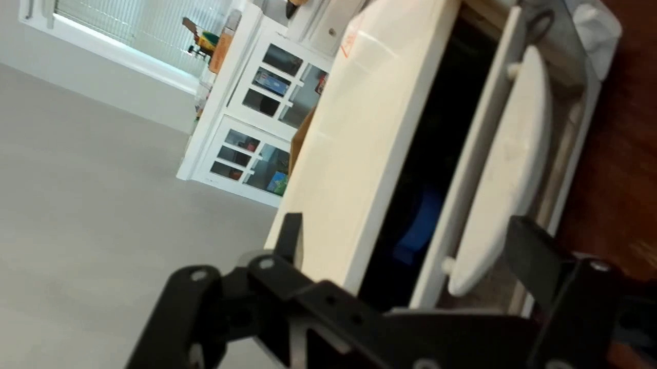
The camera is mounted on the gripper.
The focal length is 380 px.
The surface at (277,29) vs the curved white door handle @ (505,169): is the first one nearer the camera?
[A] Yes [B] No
[B]
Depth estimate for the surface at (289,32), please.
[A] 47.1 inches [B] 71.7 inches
[B]
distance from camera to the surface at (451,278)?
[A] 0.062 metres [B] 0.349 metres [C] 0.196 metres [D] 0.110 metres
[C]
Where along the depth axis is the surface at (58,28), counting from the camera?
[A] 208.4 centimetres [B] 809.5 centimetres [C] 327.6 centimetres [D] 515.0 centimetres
[A]
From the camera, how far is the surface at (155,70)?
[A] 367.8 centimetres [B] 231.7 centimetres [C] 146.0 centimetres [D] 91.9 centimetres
[B]
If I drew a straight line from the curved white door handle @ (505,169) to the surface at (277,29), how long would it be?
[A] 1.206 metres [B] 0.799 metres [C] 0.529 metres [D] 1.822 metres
[D]
